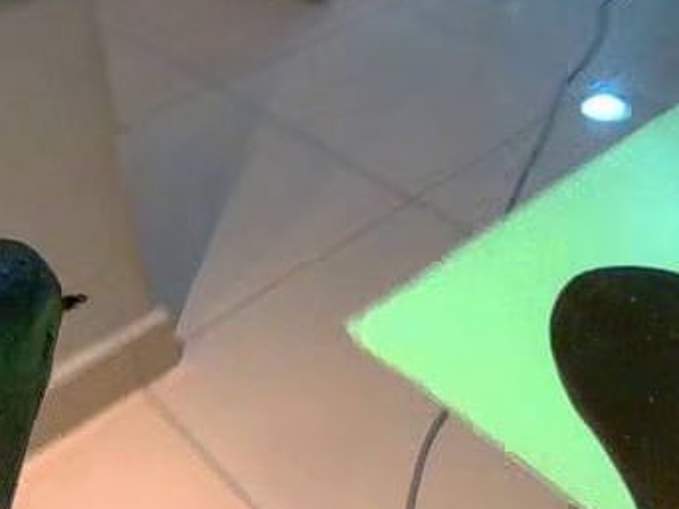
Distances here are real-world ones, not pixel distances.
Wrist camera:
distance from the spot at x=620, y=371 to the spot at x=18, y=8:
638 millimeters
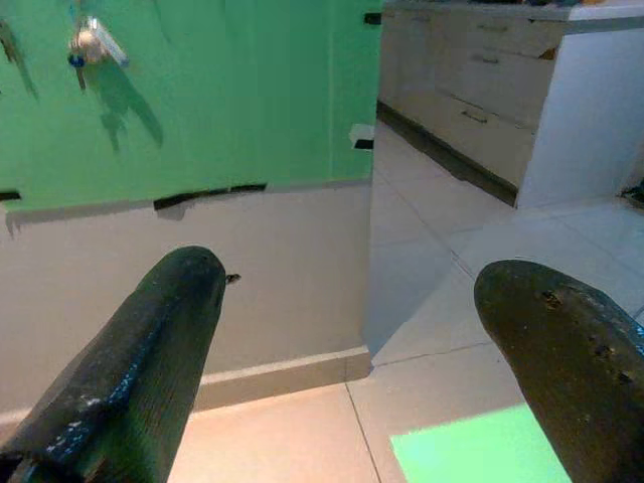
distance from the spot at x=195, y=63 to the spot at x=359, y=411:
739 millimeters
